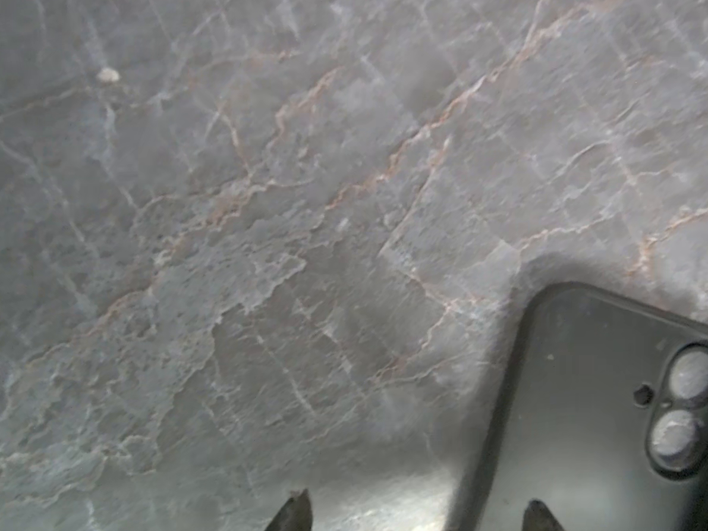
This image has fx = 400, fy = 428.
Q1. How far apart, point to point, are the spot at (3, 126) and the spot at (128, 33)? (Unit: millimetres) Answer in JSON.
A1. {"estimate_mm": 37}

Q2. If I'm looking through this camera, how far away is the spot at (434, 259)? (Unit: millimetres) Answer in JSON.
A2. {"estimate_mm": 111}

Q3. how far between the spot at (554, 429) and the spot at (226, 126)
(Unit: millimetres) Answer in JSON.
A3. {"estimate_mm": 122}

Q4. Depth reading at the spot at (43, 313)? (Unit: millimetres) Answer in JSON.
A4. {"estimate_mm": 115}

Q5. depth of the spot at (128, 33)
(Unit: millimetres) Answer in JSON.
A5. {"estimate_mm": 113}

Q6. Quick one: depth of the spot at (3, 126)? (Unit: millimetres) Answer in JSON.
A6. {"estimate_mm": 115}

